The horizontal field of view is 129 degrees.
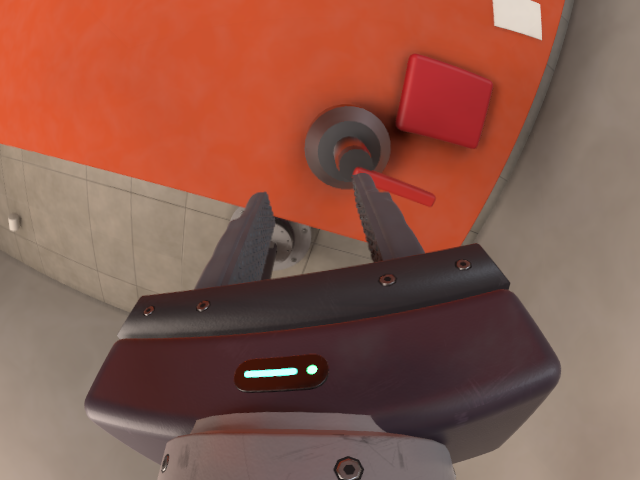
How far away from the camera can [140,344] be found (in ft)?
0.203

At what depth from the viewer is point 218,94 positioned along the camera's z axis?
11.99 inches

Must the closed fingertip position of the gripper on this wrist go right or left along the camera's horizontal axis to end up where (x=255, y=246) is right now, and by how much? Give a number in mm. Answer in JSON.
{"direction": "left", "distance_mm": 27}

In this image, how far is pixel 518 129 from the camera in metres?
0.322

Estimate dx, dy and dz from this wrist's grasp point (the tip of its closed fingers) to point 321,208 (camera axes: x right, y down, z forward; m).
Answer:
(0.007, -0.017, 0.205)

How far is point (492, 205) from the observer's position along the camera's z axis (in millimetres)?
1170

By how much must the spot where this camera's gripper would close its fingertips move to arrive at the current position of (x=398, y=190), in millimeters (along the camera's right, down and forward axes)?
(80, -21, 78)

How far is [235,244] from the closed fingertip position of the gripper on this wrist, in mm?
74

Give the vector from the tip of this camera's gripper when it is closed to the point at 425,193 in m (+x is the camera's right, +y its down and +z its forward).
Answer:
(0.109, -0.019, 0.081)

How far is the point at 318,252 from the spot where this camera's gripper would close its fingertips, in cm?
111.0

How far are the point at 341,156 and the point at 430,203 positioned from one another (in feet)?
0.332

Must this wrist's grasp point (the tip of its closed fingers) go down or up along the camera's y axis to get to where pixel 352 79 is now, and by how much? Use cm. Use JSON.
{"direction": "up", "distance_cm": 16.5}

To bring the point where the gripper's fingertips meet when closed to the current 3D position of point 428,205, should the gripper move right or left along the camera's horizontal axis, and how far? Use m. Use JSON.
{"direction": "right", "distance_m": 0.114}

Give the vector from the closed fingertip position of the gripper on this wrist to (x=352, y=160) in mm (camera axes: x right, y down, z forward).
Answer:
(35, -46, 67)

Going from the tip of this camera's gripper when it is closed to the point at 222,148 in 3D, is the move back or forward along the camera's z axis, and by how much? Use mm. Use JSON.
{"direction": "forward", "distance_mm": 158}

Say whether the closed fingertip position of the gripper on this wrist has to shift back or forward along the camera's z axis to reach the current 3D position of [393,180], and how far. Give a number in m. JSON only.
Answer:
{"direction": "forward", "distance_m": 0.074}

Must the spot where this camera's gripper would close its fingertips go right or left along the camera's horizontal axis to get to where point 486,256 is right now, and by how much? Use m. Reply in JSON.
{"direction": "right", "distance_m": 0.050}

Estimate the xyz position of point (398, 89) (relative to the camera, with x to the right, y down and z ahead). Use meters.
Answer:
(0.096, -0.184, 0.305)
